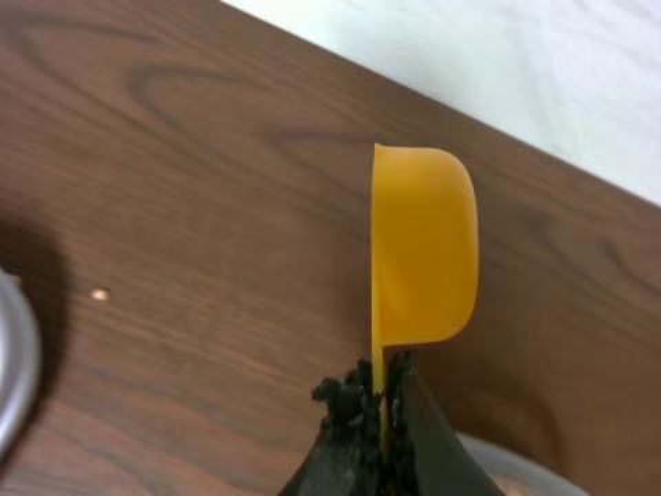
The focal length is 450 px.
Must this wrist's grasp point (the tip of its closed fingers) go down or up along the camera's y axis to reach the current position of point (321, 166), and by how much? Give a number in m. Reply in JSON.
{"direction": "up", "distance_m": 0.097}

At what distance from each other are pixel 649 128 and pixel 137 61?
0.41 m

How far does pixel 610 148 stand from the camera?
36.9 cm

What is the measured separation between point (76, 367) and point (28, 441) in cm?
4.0

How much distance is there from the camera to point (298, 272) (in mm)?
308

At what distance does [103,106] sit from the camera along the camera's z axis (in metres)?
0.32

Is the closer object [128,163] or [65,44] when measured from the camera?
[128,163]

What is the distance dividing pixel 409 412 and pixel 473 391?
0.841 feet

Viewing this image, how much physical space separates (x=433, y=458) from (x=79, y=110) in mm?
339

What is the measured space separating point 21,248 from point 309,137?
200 millimetres

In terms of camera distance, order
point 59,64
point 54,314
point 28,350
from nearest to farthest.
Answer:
point 28,350 < point 54,314 < point 59,64

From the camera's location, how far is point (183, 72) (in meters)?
0.35

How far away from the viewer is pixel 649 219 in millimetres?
403

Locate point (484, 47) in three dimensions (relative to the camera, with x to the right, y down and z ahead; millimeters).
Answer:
(119, -154, 332)

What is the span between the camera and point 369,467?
0.221ft

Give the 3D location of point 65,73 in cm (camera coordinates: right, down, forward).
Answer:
(-18.4, -12.2, 32.6)

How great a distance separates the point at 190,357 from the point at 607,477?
0.30m

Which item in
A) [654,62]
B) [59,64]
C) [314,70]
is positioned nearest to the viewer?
[654,62]

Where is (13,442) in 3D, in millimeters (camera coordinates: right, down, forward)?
(-161, 100, 242)

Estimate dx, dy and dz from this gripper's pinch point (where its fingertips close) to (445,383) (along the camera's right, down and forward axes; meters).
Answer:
(0.071, 0.059, 0.206)

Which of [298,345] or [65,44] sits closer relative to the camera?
[298,345]

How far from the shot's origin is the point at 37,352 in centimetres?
25.0

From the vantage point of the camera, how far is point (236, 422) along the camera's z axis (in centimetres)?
26.6

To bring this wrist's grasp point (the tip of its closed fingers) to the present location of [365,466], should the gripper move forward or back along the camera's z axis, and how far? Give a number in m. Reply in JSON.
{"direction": "back", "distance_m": 0.028}

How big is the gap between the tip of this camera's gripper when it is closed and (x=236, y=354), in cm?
19.9

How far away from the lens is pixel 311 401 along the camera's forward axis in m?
0.28

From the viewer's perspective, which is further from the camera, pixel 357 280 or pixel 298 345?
pixel 357 280
